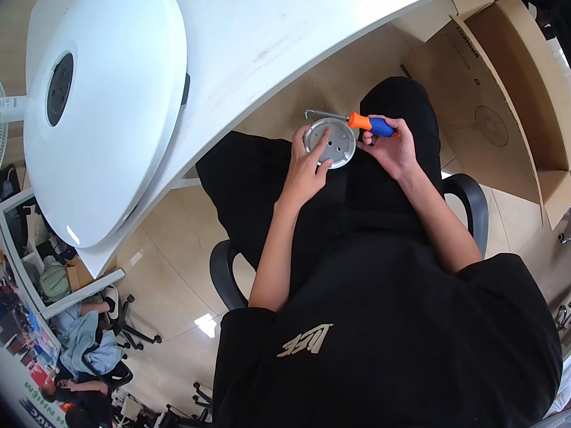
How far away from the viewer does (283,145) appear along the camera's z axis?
1.933 ft

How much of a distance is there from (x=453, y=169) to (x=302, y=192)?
802mm

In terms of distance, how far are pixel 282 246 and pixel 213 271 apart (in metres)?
0.17

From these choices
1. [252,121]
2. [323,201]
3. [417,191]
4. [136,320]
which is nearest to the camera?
[417,191]

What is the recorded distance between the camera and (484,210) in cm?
36.7

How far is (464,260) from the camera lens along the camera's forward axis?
327 mm

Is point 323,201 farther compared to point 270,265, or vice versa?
point 323,201

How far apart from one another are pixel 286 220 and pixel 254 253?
0.553 feet

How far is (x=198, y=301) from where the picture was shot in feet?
4.07

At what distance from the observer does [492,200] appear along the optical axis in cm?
80.8

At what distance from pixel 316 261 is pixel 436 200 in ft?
0.83

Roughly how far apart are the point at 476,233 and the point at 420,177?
18.4 centimetres

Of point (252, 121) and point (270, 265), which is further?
point (252, 121)

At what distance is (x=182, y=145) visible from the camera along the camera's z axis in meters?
0.22

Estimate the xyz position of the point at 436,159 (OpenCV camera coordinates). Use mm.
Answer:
(336, -118, 447)

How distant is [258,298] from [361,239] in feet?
0.73

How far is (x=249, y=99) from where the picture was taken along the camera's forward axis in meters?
0.20

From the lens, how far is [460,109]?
1.835ft

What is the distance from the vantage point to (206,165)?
54.0 cm

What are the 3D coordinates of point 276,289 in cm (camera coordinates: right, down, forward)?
(-1.8, 14.0, 42.9)

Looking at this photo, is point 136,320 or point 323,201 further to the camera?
point 136,320

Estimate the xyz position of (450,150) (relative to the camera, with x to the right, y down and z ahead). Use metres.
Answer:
(0.676, -0.252, 0.785)

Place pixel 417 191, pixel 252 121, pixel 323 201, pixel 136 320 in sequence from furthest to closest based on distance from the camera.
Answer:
pixel 136 320 → pixel 252 121 → pixel 323 201 → pixel 417 191
